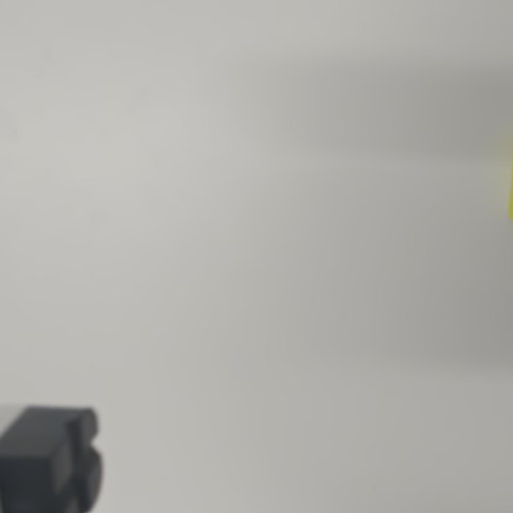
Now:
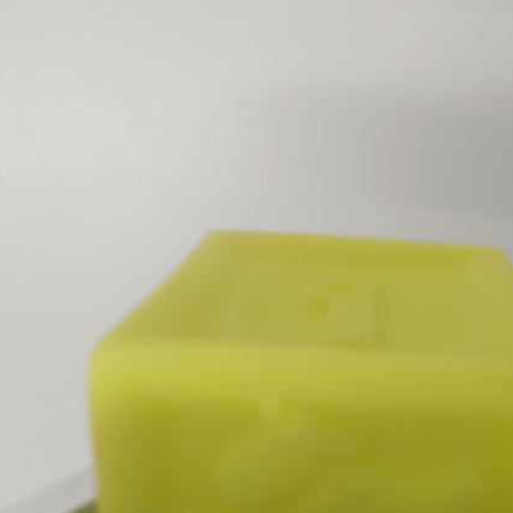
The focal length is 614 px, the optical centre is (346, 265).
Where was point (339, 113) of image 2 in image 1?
out of view
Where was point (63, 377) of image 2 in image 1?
[325, 316]
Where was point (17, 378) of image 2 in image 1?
[289, 319]
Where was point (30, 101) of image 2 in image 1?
[318, 97]
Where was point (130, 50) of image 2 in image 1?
[397, 54]
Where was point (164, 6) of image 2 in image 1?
[426, 19]
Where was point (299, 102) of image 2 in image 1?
out of view
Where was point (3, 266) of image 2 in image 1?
[285, 229]
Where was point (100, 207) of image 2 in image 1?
[364, 177]
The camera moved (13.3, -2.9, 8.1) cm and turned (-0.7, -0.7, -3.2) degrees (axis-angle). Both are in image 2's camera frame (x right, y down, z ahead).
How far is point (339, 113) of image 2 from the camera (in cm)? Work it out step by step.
In image 1: out of view, so can't triangulate
Depth: about 27.3 cm
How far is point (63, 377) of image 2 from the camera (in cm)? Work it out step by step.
In image 1: (325, 316)
Lens distortion: small
With the camera's turn undone = (325, 316) rotated by (0.7, 0.7, 3.2) degrees = (330, 307)
Disparity in x = 330 - 63 = 267 px
Pixels from centre = 330 - 346 = -16 px
Depth = (focal length * move right - pixels from centre * move ahead) / disparity = (614 * 13.3 - (-16) * 8.1) / 267 = (8166.2 - (-129.6)) / 267 = 8295.8 / 267 = 31.1 cm
